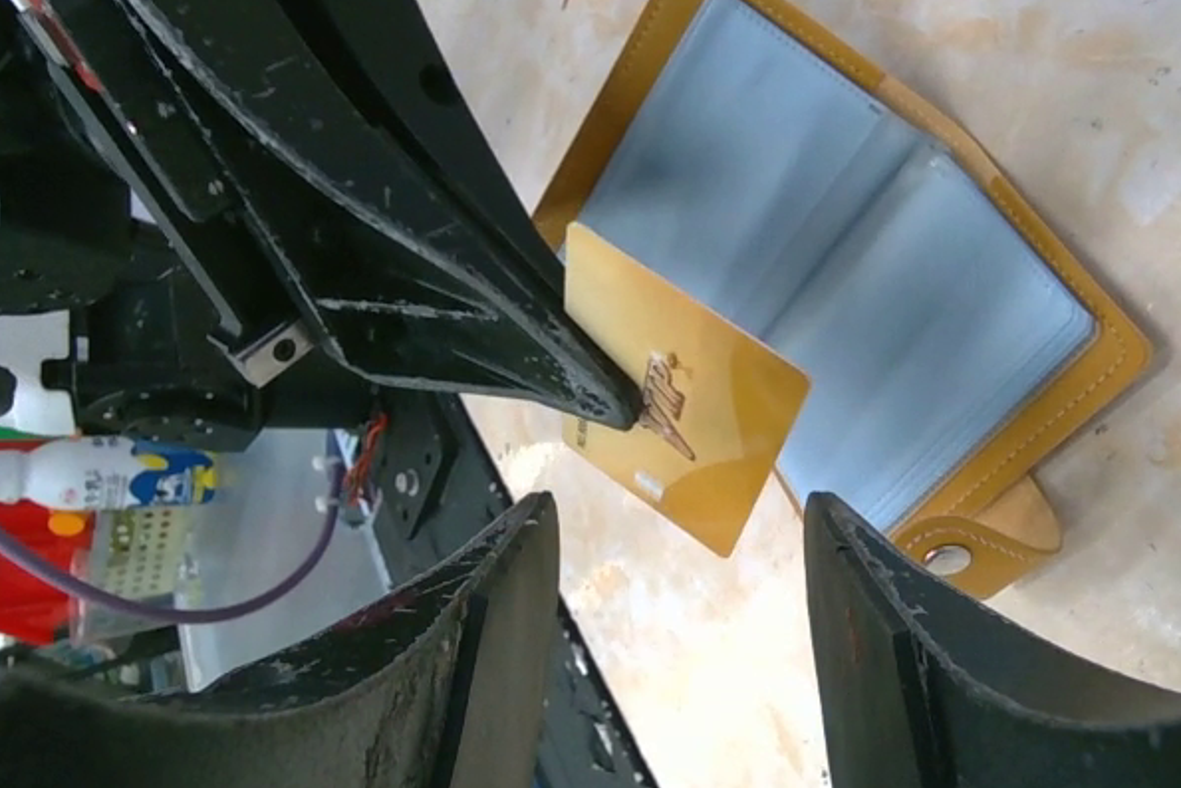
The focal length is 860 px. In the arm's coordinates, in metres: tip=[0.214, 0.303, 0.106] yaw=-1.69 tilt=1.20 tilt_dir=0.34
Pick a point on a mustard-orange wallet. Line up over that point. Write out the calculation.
Mustard-orange wallet: at (896, 249)
Where the gripper would land: (953, 506)
Error right in the image ≈ -0.010 m
Error up in the image ≈ 0.064 m
Image right, in the arm's axes = (cos(yaw), sin(yaw)) = (cos(-1.69), sin(-1.69)) = (-0.119, -0.993)
Image up, in the arm's axes = (-sin(yaw), cos(yaw)) = (0.993, -0.119)
Move = error right × image right + error up × image up = -0.010 × (-0.119, -0.993) + 0.064 × (0.993, -0.119) = (0.065, 0.002) m
Target = tip + move = (0.214, 0.303) + (0.065, 0.002) = (0.279, 0.305) m
Length of the move = √(0.065² + 0.002²) = 0.065 m
Lined up already (within 0.02 m)? 0.065 ≥ 0.02, so no
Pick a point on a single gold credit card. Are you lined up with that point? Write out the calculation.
Single gold credit card: at (687, 407)
Where the gripper would land: (953, 506)
Error right in the image ≈ -0.018 m
Error up in the image ≈ 0.021 m
Image right, in the arm's axes = (cos(yaw), sin(yaw)) = (cos(-1.69), sin(-1.69)) = (-0.119, -0.993)
Image up, in the arm's axes = (-sin(yaw), cos(yaw)) = (0.993, -0.119)
Move = error right × image right + error up × image up = -0.018 × (-0.119, -0.993) + 0.021 × (0.993, -0.119) = (0.023, 0.015) m
Target = tip + move = (0.214, 0.303) + (0.023, 0.015) = (0.237, 0.318) m
Length of the move = √(0.023² + 0.015²) = 0.027 m
Lined up (within 0.02 m)? 0.027 ≥ 0.02, so no
